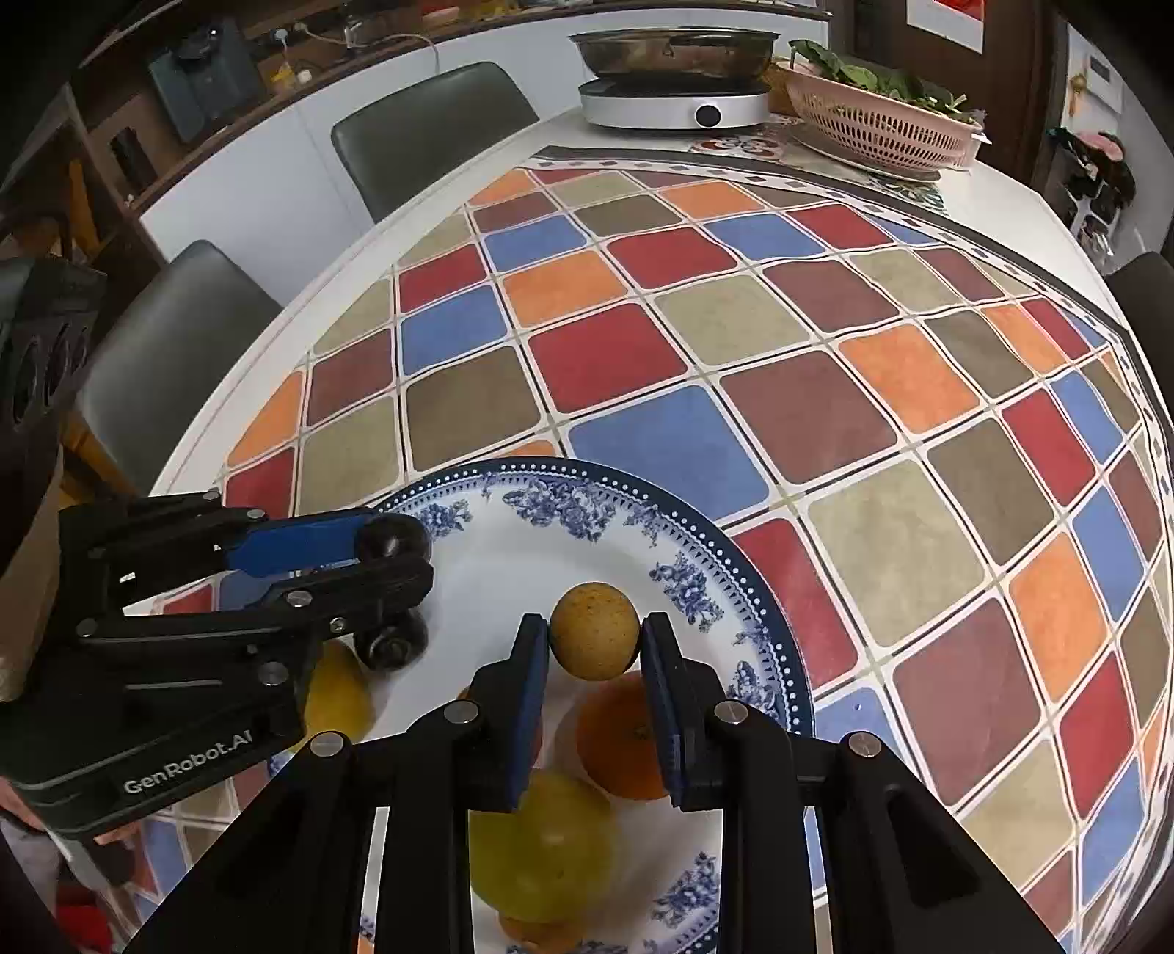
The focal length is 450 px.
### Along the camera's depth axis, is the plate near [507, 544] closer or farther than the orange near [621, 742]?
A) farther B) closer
A)

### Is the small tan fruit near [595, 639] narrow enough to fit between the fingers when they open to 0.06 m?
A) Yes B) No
A)

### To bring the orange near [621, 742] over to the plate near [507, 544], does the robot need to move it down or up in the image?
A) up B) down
A)

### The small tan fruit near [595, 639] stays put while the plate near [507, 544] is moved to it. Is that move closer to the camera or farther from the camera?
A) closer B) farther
A)

